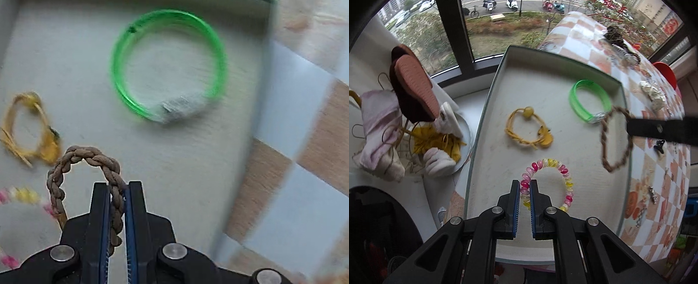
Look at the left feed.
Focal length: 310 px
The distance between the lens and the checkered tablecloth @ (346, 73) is 20 centimetres.
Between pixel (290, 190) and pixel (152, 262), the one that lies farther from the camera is pixel (290, 190).
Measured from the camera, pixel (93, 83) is 22 centimetres away.
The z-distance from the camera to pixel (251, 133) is 21 centimetres.
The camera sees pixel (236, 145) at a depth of 20 centimetres.
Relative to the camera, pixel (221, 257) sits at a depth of 21 centimetres.
